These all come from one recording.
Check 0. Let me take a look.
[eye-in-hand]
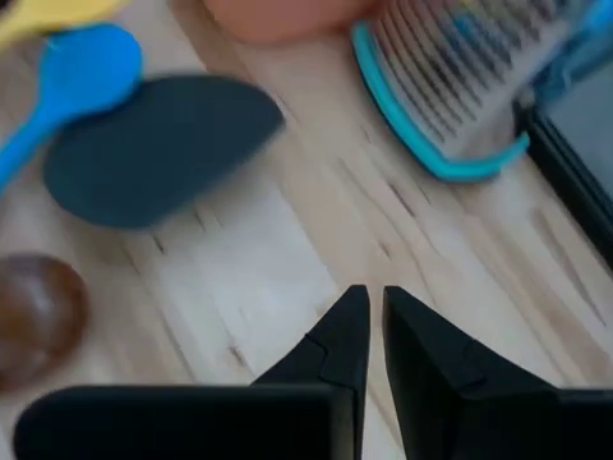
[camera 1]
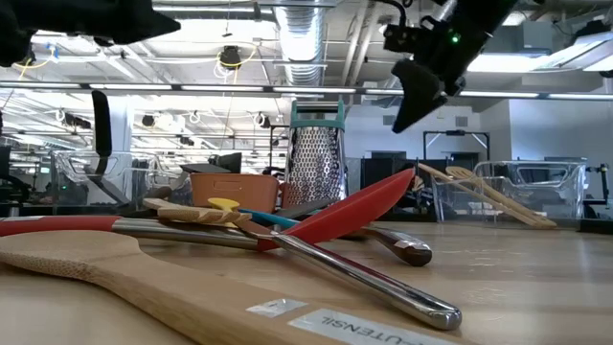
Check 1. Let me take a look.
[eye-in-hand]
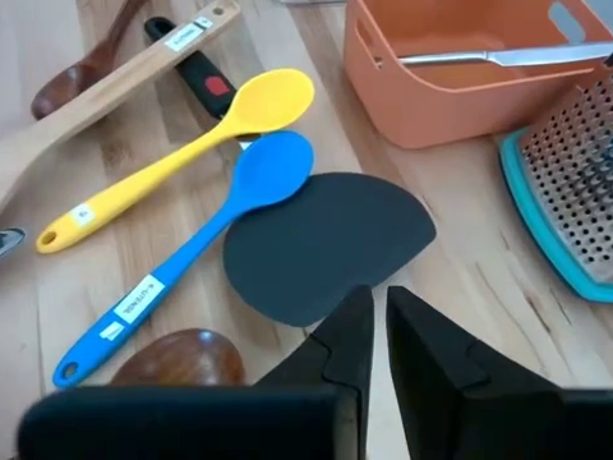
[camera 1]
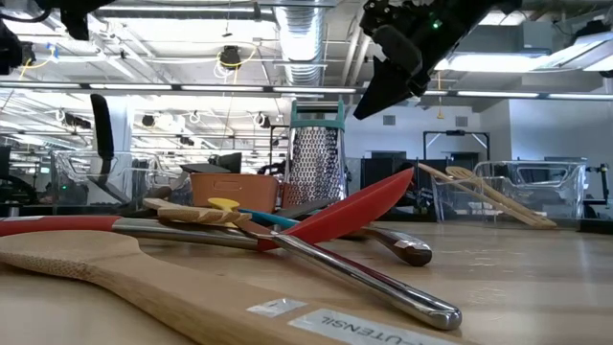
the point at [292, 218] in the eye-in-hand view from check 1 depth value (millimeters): 269
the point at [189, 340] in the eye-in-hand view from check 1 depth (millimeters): 220
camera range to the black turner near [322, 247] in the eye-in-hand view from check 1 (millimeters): 249
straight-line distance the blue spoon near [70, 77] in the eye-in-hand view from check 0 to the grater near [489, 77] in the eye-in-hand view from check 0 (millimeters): 241
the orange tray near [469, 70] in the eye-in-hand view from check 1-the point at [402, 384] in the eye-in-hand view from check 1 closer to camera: point at [402, 384] in the eye-in-hand view from check 1
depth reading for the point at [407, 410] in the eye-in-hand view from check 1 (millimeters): 83
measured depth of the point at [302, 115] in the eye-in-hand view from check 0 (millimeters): 304
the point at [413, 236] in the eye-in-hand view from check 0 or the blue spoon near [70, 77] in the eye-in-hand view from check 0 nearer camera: blue spoon near [70, 77] in the eye-in-hand view from check 0
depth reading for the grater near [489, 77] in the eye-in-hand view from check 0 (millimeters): 239
